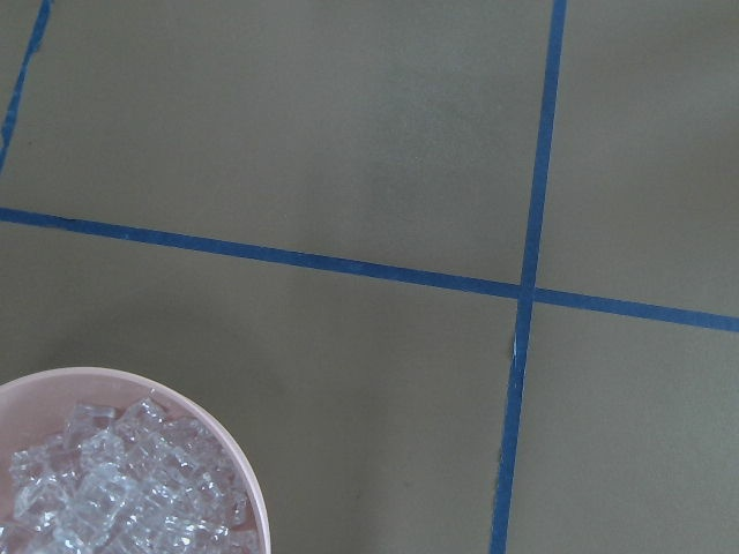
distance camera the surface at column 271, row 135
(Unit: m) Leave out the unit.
0.402
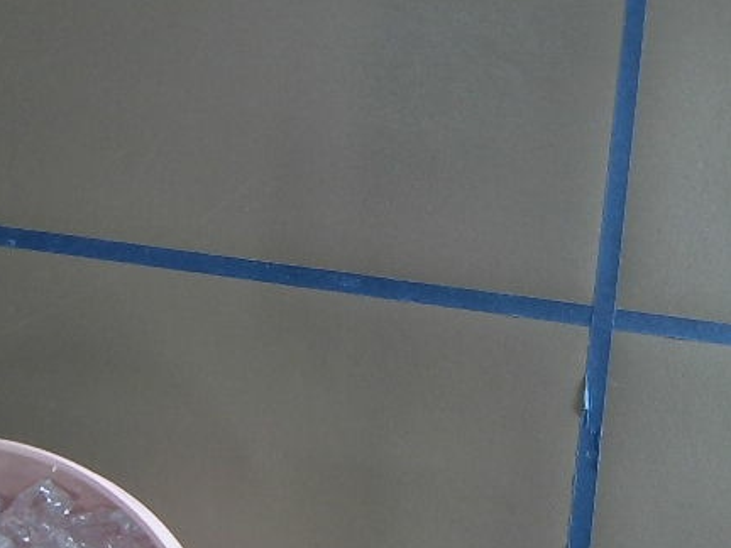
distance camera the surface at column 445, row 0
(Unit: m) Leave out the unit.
0.408
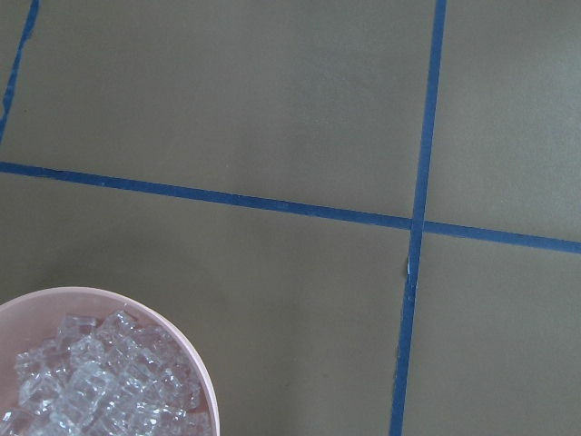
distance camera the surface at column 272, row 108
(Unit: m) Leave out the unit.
0.398
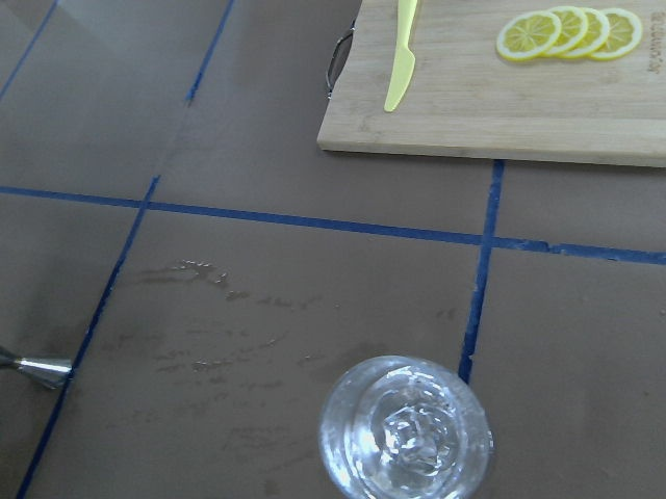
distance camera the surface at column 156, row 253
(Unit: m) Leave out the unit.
0.548
